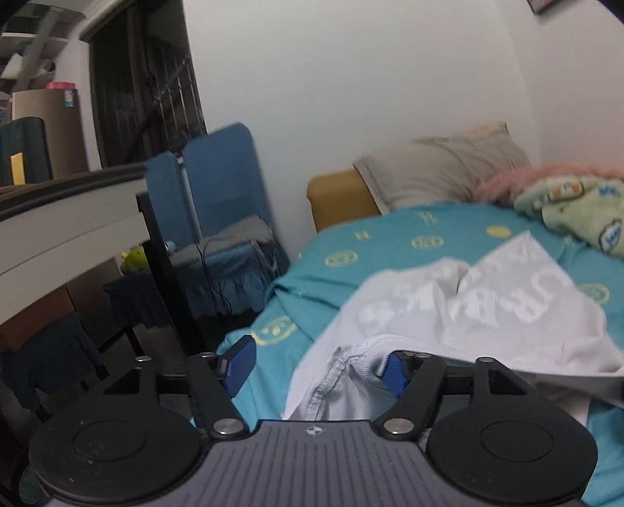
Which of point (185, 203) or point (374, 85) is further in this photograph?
point (185, 203)

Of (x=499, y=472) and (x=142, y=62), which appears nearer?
(x=499, y=472)

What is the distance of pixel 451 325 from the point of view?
25.7cm

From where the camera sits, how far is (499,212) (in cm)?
72.5

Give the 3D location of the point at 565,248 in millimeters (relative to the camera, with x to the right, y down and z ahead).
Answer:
(493, -50, 417)

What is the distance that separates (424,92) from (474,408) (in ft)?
4.196

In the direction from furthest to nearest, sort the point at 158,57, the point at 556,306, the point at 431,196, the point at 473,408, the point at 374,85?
the point at 158,57 → the point at 374,85 → the point at 431,196 → the point at 556,306 → the point at 473,408

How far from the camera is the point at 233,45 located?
1.023 metres

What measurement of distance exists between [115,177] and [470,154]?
1.088 m

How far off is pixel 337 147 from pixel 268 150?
31.1 cm

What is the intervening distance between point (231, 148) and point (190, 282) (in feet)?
2.118

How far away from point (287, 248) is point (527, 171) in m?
1.048

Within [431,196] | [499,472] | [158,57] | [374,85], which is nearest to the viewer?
[499,472]

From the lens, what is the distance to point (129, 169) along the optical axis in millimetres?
568

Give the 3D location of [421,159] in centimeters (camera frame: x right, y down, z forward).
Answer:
(36.9, -39.9, 91.7)

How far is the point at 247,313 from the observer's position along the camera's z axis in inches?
41.55

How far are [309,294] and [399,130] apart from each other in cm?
90.9

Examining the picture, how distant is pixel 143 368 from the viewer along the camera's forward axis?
3.19 inches

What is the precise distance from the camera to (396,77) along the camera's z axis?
981mm

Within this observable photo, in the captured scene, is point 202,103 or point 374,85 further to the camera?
point 202,103

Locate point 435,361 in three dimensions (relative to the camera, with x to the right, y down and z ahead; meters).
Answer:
(0.043, 0.032, 0.096)

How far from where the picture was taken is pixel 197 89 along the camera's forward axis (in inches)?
44.95

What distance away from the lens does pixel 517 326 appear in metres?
0.231
